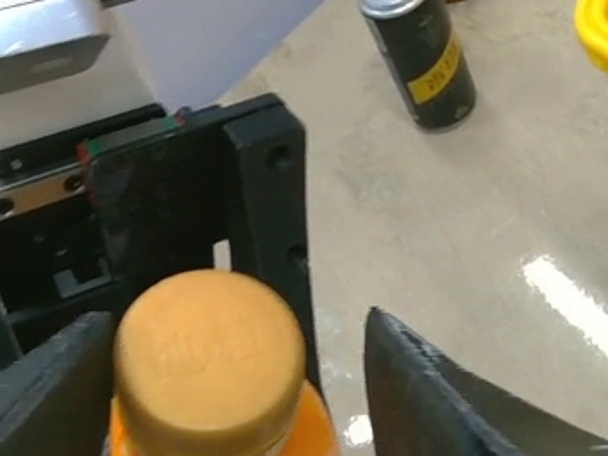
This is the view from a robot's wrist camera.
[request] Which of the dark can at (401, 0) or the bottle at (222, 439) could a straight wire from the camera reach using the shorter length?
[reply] the bottle
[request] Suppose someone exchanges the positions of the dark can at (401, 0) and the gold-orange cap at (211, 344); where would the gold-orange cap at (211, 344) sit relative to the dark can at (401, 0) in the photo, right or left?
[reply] right
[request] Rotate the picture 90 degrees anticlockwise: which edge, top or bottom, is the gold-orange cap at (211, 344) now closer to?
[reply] bottom
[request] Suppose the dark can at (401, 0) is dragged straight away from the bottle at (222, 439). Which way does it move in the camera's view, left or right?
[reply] right
